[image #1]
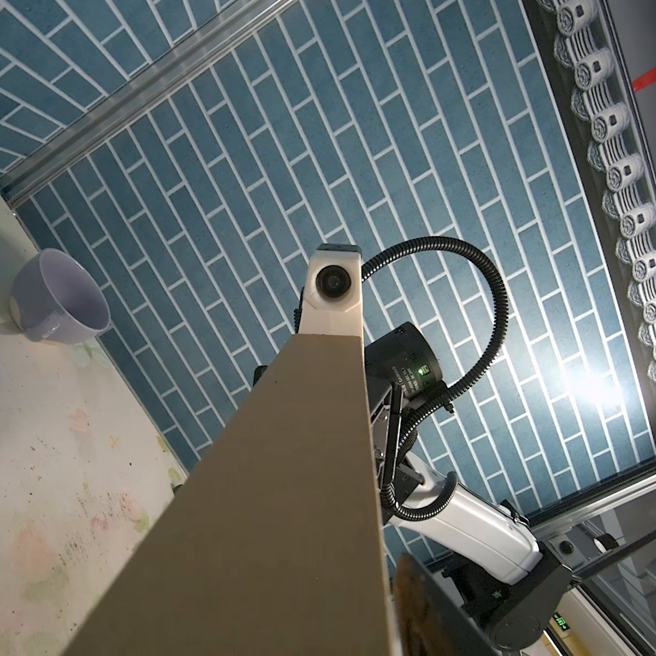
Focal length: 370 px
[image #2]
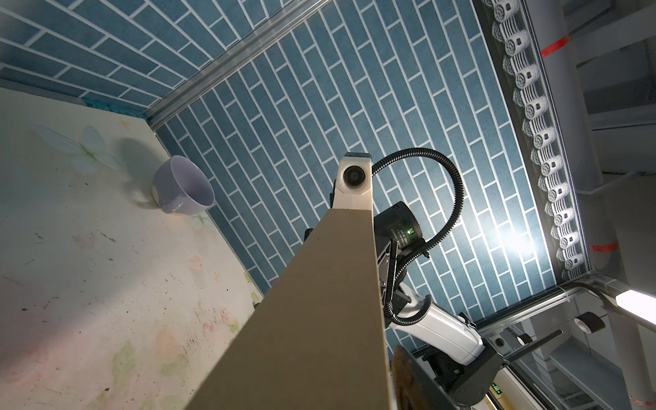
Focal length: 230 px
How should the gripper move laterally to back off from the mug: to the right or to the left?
right
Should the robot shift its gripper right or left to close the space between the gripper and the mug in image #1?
left
